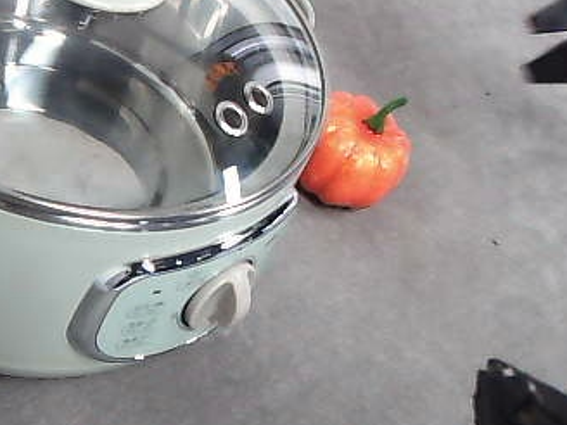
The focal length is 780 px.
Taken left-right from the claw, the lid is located 117 millimeters left.
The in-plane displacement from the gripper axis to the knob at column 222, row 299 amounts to 2 millimeters right and 78 millimeters down.
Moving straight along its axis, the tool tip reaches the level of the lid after 356 millimeters.
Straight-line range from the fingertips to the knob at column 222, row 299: 212 millimeters.
